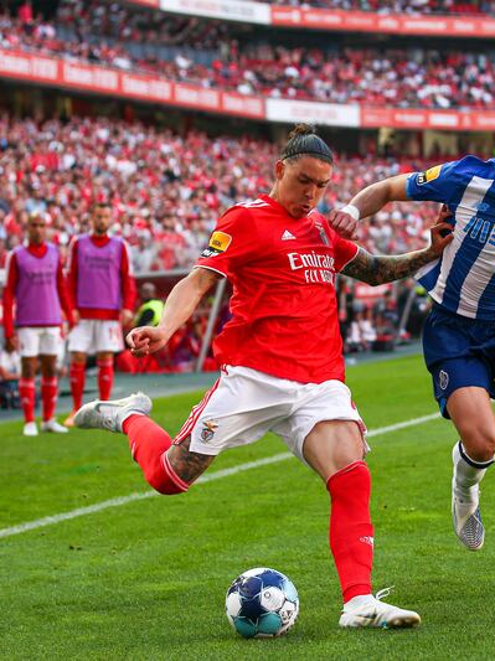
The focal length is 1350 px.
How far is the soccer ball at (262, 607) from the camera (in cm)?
514.1
